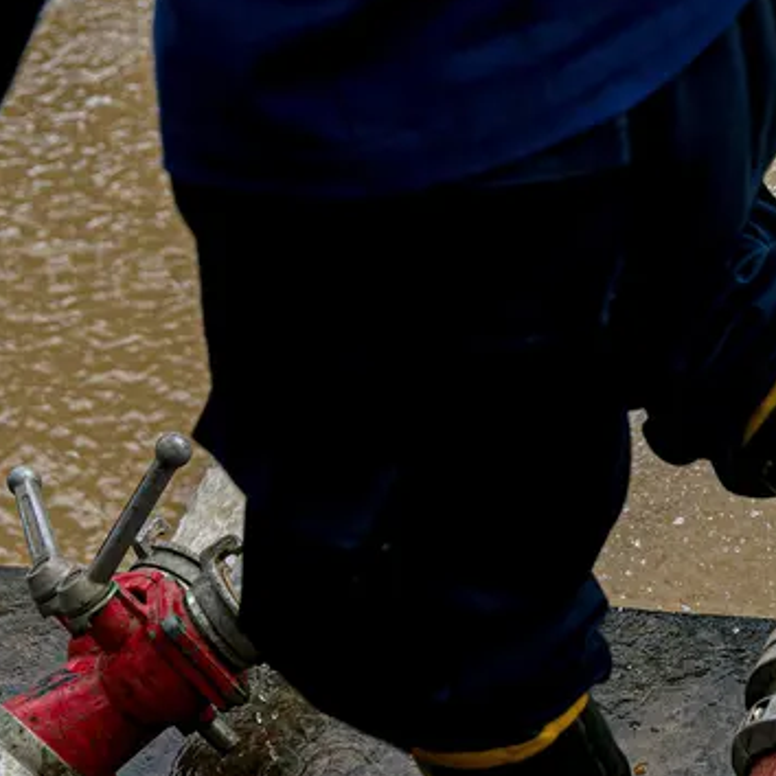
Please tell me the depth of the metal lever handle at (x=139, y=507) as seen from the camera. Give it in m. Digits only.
1.57
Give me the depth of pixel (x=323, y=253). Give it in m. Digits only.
1.25
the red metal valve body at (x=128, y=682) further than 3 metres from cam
No
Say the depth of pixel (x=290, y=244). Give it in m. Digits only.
1.25
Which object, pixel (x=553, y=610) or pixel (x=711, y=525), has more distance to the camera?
pixel (x=711, y=525)
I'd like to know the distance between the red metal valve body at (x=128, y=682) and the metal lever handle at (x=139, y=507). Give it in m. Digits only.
0.13
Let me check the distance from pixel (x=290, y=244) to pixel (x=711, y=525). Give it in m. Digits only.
1.11
